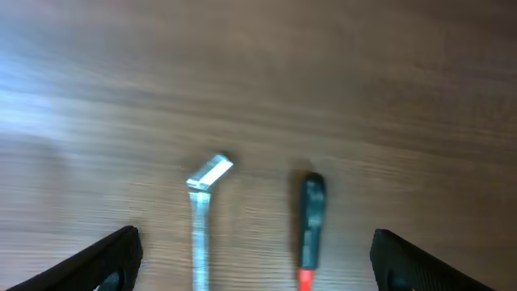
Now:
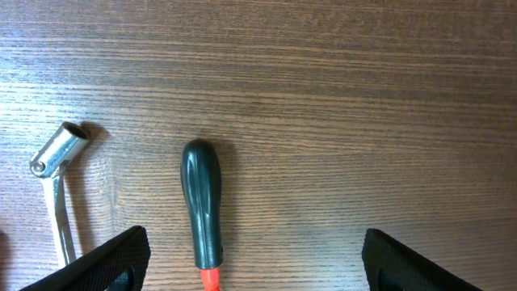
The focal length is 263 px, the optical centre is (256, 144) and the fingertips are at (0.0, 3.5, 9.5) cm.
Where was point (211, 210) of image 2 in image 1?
[318, 226]
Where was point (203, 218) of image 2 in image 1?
[313, 231]
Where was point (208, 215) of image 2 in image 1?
[316, 229]
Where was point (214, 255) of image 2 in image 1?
[314, 259]
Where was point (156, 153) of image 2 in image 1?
[274, 179]
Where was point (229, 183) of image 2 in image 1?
[324, 206]
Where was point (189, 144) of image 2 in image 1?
[306, 175]
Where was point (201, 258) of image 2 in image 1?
[305, 261]
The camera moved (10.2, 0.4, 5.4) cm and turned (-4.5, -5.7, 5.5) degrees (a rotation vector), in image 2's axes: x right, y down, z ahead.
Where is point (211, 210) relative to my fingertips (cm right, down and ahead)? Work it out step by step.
In image 1: (318, 226)
Lens distortion: small
Without the rotation = (318, 226) rotated by (4.5, 5.7, -5.5) degrees = (352, 198)
Parallax in x = 352 - 211 = 141 px
Pixels from centre = 352 - 256 = 96 px
Depth = (focal length * move right - pixels from centre * move ahead) / parallax = (263 * 10.2 - 96 * 5.4) / 141 = (2682.6 - 518.4) / 141 = 2164.2 / 141 = 15.3 cm
Right of the camera = (x - centre x) * depth / focal length = (211 - 256) * 15.3 / 263 = -2.6 cm
Down from the camera = (y - centre y) * depth / focal length = (210 - 144) * 15.3 / 263 = 3.8 cm
Offset = (right, down, depth) - fingertips = (-2.6, 3.8, 15.3) - (0.0, 3.5, 9.5) = (-2.6, 0.3, 5.8) cm
Is that point where the fingertips would close? no
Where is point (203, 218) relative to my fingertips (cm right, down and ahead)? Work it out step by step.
In image 1: (313, 231)
Lens distortion: small
Without the rotation = (313, 231) rotated by (4.5, 5.7, -5.5) degrees = (347, 204)
Parallax in x = 347 - 203 = 144 px
Pixels from centre = 347 - 256 = 91 px
Depth = (focal length * move right - pixels from centre * move ahead) / parallax = (263 * 10.2 - 91 * 5.4) / 144 = (2682.6 - 491.4) / 144 = 2191.2 / 144 = 15.2 cm
Right of the camera = (x - centre x) * depth / focal length = (203 - 256) * 15.2 / 263 = -3.1 cm
Down from the camera = (y - centre y) * depth / focal length = (218 - 144) * 15.2 / 263 = 4.3 cm
Offset = (right, down, depth) - fingertips = (-3.1, 4.3, 15.2) - (0.0, 3.5, 9.5) = (-3.1, 0.8, 5.7) cm
Is that point where the fingertips would close? no
